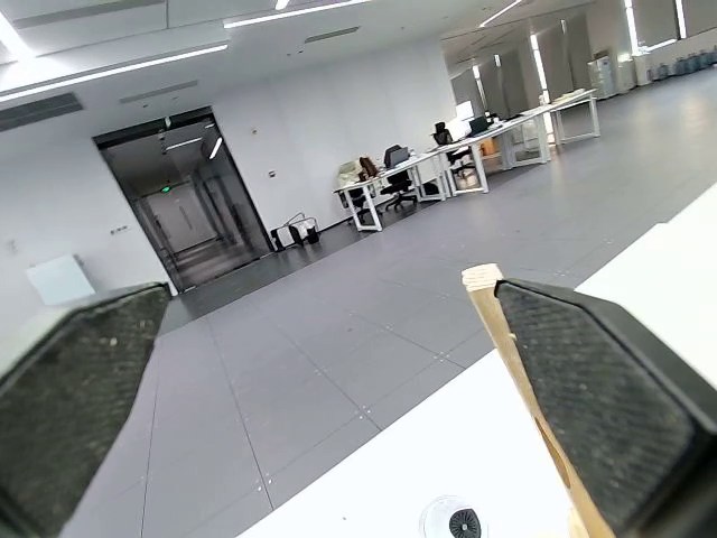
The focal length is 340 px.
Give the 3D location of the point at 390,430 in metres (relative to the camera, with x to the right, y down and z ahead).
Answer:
(0.046, 0.189, 0.429)

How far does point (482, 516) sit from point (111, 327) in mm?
349

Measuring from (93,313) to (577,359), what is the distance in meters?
0.090

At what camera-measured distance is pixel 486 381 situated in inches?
17.74

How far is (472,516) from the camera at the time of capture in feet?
0.998

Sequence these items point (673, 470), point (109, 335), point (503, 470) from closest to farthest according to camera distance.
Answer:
point (673, 470), point (109, 335), point (503, 470)

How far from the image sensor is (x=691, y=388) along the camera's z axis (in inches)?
1.79

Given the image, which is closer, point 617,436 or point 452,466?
point 617,436

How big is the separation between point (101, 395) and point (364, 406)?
1.607 meters

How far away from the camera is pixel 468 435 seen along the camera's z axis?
38.5cm

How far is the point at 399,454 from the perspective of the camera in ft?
1.282

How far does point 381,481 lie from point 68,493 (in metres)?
0.367

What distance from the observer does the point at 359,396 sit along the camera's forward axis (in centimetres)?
164.7

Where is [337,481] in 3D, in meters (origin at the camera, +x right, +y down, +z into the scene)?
(-0.019, 0.227, 0.385)

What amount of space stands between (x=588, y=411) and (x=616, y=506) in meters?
0.014

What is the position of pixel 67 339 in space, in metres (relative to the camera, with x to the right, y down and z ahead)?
(-0.048, 0.010, 0.057)

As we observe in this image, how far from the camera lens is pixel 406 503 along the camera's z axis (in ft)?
1.100

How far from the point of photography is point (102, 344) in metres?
0.066

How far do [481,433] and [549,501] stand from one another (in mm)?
93

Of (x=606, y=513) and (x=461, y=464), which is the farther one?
(x=461, y=464)

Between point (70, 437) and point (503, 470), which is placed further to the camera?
point (503, 470)

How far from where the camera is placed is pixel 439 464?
36.3 cm

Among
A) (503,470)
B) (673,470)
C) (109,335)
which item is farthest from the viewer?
(503,470)
